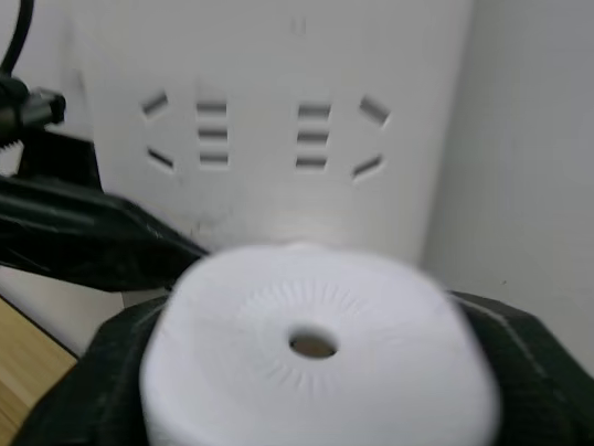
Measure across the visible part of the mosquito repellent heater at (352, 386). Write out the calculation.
Real size ≈ 5.6 cm
Edges: (140, 386), (496, 386)
Size in the image = 496 - 140 = 356 px
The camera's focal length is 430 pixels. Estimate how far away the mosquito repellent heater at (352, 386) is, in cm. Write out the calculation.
Distance from the camera = focal length * real size / size in the image = 430 * 5.6 / 356 = 6.8 cm
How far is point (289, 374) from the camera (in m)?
0.067
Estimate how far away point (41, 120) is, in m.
0.140
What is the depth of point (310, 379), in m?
0.067
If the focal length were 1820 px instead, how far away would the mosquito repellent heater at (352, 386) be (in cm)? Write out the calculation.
Distance from the camera = focal length * real size / size in the image = 1820 * 5.6 / 356 = 28.6 cm
